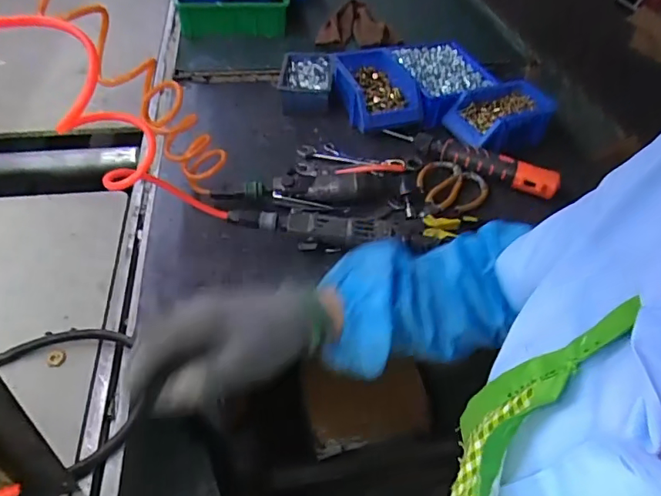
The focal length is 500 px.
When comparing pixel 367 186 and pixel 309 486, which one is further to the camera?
pixel 309 486

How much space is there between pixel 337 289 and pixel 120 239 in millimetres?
382

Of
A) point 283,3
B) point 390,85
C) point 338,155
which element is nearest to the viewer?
point 338,155

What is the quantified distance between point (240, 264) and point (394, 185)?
0.250 metres

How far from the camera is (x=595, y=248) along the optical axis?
1.032ft

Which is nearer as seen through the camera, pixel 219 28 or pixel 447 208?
pixel 447 208

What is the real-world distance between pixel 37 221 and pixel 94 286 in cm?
16.4

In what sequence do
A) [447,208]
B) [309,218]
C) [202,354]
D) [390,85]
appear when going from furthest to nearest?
[390,85] > [447,208] > [309,218] > [202,354]

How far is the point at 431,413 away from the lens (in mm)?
1119

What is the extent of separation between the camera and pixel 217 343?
14.05 inches

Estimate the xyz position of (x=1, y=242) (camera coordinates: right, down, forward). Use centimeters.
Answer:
(-43.2, -0.7, 66.3)

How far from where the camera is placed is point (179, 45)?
43.58 inches

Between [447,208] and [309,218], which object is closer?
[309,218]

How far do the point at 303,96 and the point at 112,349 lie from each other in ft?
1.749

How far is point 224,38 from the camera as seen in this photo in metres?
1.092

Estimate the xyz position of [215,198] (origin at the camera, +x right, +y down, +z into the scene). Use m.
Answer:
(-0.163, -0.070, 0.715)

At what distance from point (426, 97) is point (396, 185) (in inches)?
8.19

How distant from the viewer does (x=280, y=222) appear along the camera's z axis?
2.124 ft

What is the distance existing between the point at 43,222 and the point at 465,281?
1.910 feet

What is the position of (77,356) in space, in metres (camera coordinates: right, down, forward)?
(-0.276, 0.118, 0.550)

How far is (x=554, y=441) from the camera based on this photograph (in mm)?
250

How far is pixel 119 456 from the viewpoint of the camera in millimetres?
471

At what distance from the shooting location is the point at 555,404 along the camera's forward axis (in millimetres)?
264
